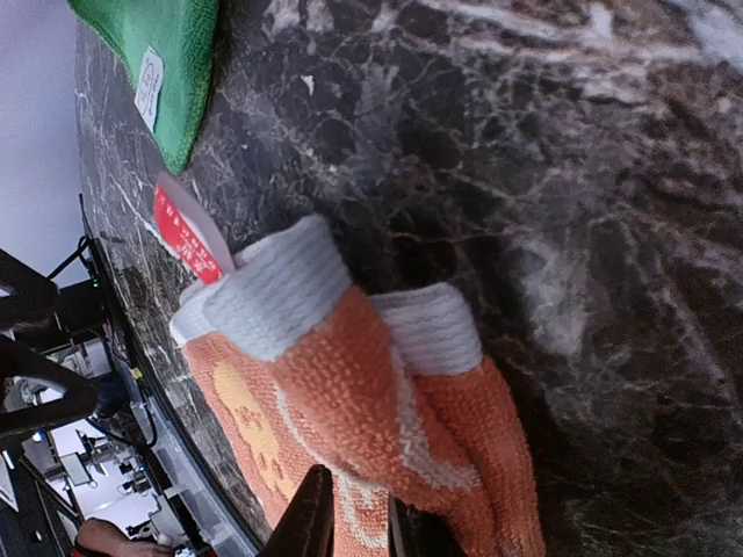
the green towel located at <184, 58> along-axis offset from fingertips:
0.06 metres.
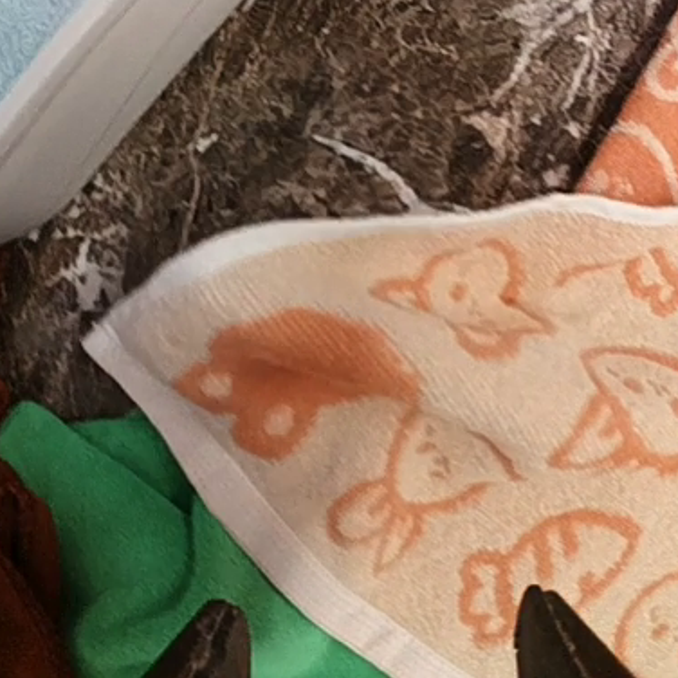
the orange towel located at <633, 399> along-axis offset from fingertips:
0.09 metres.
